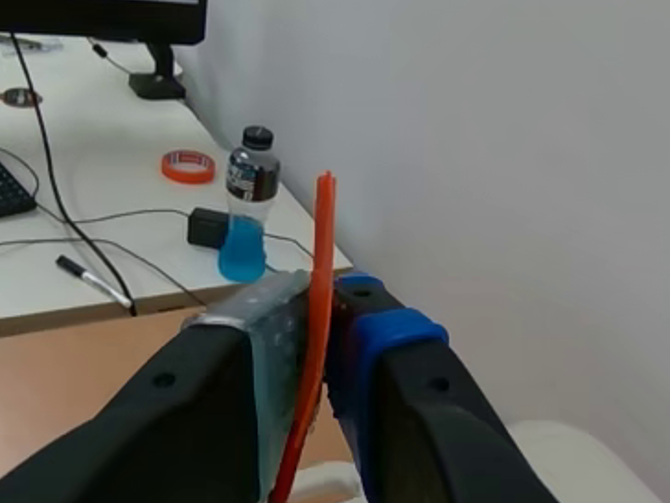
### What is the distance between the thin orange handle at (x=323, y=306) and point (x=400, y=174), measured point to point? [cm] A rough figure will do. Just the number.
91

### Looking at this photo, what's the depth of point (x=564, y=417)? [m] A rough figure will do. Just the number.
0.81

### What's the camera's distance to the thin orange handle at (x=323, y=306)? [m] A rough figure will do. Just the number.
0.12

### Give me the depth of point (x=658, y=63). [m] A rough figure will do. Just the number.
0.65

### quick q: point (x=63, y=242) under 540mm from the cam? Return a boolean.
false

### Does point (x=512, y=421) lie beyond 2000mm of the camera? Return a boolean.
false

